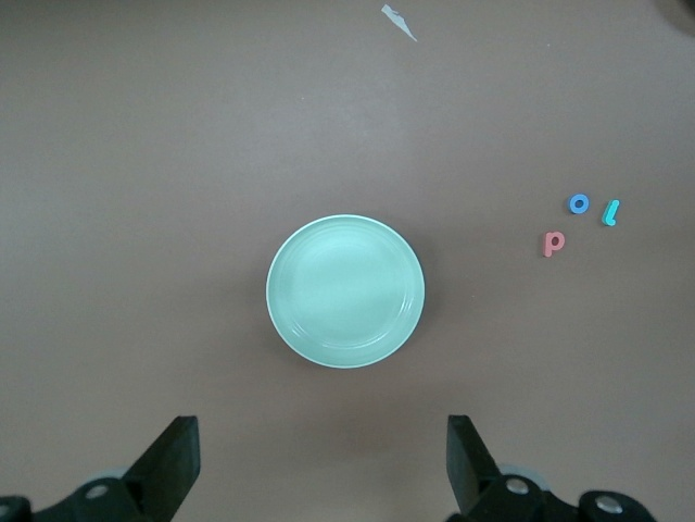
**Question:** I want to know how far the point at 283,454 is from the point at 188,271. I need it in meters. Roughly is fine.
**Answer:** Just about 0.29 m.

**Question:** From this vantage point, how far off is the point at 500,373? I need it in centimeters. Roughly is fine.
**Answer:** It's roughly 58 cm from the lens.

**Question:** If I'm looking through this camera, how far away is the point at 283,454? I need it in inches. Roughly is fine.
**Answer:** It's about 23 in away.

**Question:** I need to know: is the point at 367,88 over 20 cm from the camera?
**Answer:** yes

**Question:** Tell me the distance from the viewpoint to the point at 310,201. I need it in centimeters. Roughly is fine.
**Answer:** The depth is 53 cm.

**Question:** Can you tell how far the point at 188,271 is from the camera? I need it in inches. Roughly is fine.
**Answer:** It's 21 in away.

